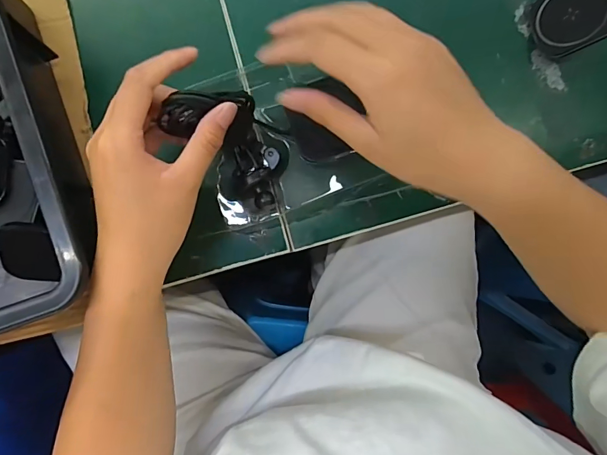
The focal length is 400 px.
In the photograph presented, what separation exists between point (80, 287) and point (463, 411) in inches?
10.46

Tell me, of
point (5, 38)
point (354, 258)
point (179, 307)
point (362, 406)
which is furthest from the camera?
point (179, 307)

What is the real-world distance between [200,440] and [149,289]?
0.836 feet

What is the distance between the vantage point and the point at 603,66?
0.372 m

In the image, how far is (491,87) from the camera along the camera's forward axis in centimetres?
35.7

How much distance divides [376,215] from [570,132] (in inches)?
7.54

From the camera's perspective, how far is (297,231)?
34.4cm

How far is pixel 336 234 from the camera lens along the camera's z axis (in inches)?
13.65

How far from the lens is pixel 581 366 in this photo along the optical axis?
1.003 ft

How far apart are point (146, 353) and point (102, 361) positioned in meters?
0.027

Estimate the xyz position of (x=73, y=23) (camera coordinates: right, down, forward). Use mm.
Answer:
(-202, -179, 333)

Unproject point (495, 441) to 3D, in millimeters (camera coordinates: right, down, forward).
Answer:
(119, 131, 262)

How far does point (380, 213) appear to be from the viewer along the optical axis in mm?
349

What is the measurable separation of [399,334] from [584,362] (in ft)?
0.601

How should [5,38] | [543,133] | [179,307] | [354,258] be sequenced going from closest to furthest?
[5,38] < [543,133] < [354,258] < [179,307]

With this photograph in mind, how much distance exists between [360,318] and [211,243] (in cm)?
22.2

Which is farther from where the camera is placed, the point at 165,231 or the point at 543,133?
the point at 543,133

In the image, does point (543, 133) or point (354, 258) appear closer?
point (543, 133)

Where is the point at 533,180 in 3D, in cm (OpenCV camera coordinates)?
(12.0, -2.5, 21.1)

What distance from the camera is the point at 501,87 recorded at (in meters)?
0.355

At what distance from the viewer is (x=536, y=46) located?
352 millimetres

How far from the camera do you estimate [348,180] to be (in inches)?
13.30

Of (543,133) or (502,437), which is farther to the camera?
(543,133)
